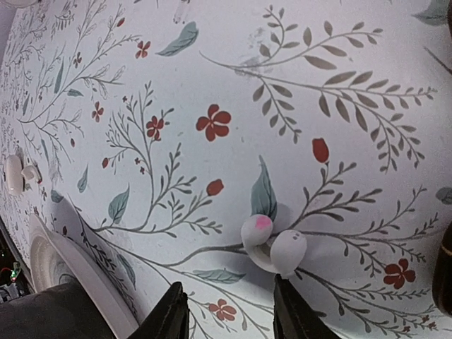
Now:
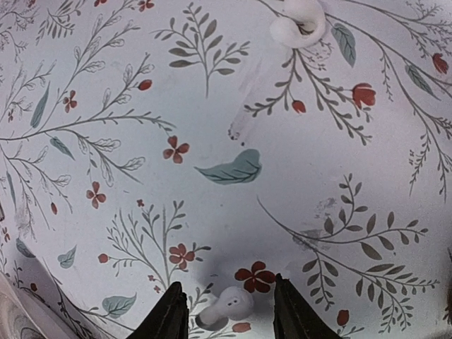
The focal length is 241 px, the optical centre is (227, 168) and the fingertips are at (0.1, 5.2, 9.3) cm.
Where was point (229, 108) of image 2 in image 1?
[172, 6]
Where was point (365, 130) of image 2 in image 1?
out of view
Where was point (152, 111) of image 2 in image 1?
[126, 34]
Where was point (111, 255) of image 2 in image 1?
[109, 156]
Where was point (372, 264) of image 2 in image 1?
[327, 75]
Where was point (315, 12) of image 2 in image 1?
out of view
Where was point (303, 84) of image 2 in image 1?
out of view
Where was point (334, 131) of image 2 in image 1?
out of view
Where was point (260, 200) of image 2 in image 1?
[202, 53]
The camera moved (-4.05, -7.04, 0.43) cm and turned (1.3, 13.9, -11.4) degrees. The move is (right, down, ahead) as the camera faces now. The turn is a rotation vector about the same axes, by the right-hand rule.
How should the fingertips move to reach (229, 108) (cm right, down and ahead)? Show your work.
Same point in image 1: (172, 6)
Lens distortion: too large to triangulate
Estimated depth ≈ 10.3 cm
Right of the camera = (x - centre x) · depth / focal length = (229 - 227) · 10.3 / 241 = 0.1 cm
Down from the camera = (y - centre y) · depth / focal length = (108 - 168) · 10.3 / 241 = -2.6 cm
Offset = (right, down, depth) - fingertips = (0.1, -2.6, 10.3) - (0.1, 5.2, 9.3) = (0.0, -7.8, 1.0) cm
Is that point where the fingertips would close? no
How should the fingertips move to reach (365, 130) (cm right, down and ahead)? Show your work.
Same point in image 1: out of view, so can't triangulate
Estimated depth ≈ 9.0 cm
Right of the camera ≈ 5.9 cm
Down from the camera ≈ -1.6 cm
Offset = (right, down, depth) - fingertips = (5.9, -1.6, 9.0) - (0.1, 5.2, 9.3) = (5.8, -6.8, -0.3) cm
Is that point where the fingertips would close? no
